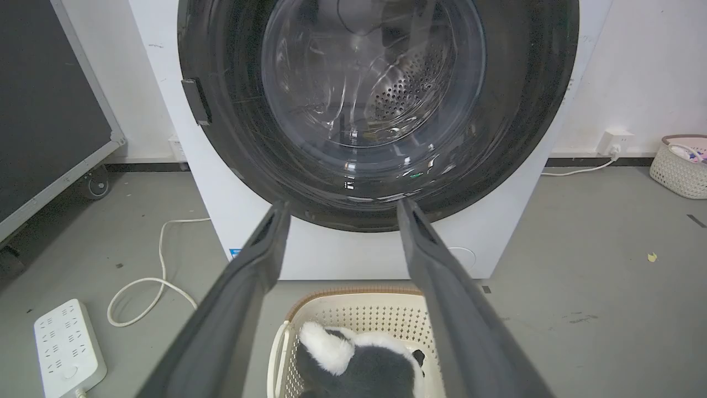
> does the camera sit more than 0.31 m from the steel drum located at (x=408, y=88)
(yes/no)
Yes.
> does the camera sit more than 1.3 m from point (x=563, y=204)
(yes/no)
No.
> does the camera sit more than 0.5 m from point (x=543, y=124)
(yes/no)
No.
> does the camera sit more than 0.2 m from point (x=342, y=208)
(yes/no)
Yes.
> does the camera sit more than 0.3 m from point (x=638, y=286)
(yes/no)
Yes.
> does the camera sit more than 0.5 m from point (x=587, y=247)
(yes/no)
Yes.
> i need the depth for point (x=590, y=74)
Report lengths in meters. Number only.
0.848
> What depth would a depth sensor at the camera report for point (x=181, y=83)? Report lengths in meters. Number only.
0.335
